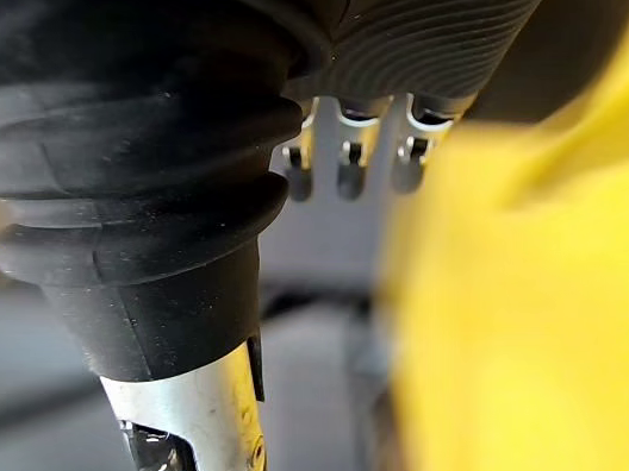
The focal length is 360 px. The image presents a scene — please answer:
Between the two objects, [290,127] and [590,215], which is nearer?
[290,127]

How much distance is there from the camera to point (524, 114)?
21.0 centimetres

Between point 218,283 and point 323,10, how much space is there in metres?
0.06

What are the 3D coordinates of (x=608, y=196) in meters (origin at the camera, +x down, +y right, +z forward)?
(-0.020, 0.151, 0.191)

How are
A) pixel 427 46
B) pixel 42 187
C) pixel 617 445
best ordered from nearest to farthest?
pixel 42 187
pixel 427 46
pixel 617 445

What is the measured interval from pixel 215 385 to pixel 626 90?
0.735 feet

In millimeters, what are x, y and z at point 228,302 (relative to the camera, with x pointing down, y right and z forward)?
(15, -19, 77)

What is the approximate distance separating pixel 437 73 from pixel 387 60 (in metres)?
0.02

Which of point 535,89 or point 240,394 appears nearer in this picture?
point 240,394

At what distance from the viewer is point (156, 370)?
3.01 inches

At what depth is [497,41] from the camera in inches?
3.46

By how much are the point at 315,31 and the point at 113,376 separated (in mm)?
82

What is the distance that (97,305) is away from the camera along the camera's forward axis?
0.07 meters

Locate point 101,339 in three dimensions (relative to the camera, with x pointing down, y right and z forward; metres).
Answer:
(0.022, -0.045, 0.075)

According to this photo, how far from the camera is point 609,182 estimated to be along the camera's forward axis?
190 mm

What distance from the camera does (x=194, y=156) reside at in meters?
0.06

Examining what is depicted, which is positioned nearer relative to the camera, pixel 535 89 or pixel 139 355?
pixel 139 355

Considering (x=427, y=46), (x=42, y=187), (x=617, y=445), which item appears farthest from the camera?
(x=617, y=445)

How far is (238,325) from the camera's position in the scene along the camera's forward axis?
0.266 ft

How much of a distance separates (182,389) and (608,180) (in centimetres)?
22.2

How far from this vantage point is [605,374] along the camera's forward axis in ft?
0.65

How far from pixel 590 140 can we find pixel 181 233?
0.22 metres

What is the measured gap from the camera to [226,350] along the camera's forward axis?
0.266 feet
